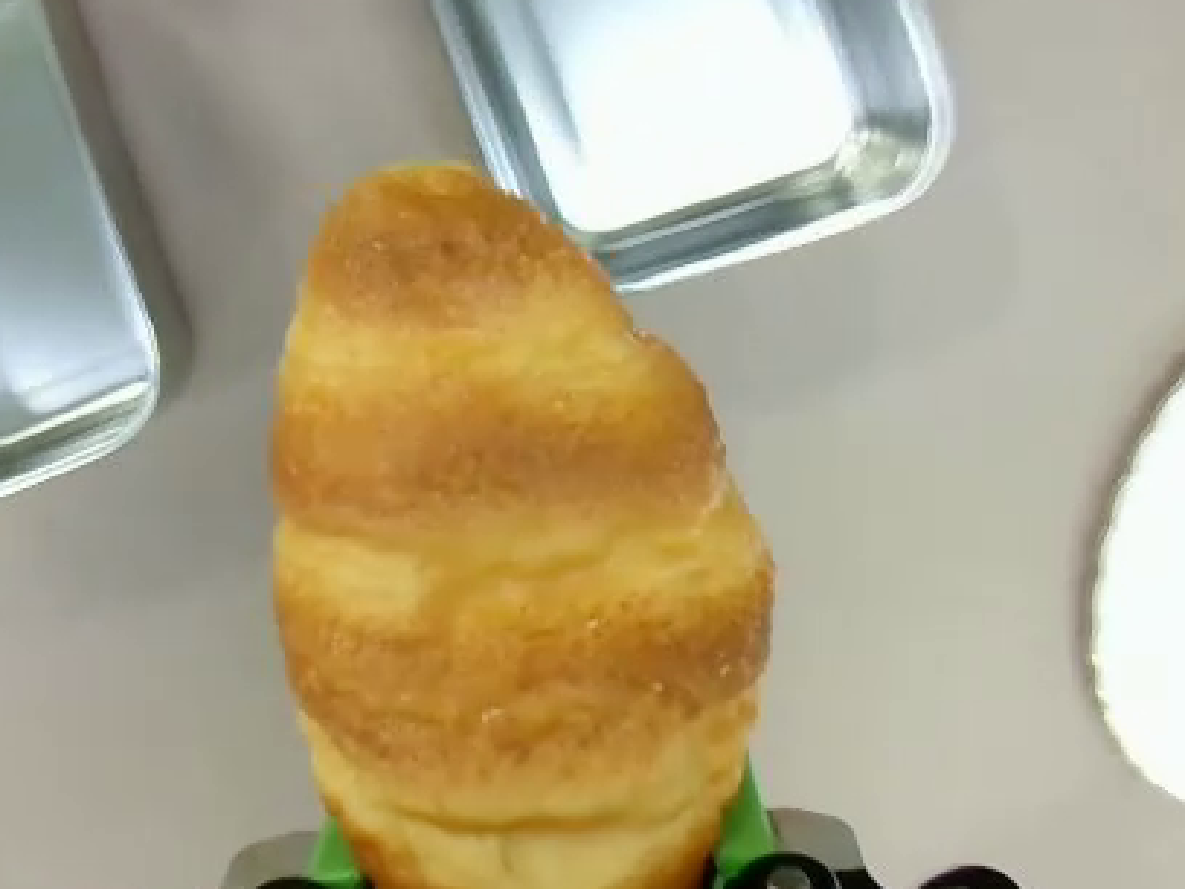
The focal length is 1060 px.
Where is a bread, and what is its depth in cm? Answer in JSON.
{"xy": [515, 614], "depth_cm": 10.3}
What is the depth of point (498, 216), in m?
0.103
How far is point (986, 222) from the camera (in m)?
0.325
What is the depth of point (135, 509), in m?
0.373
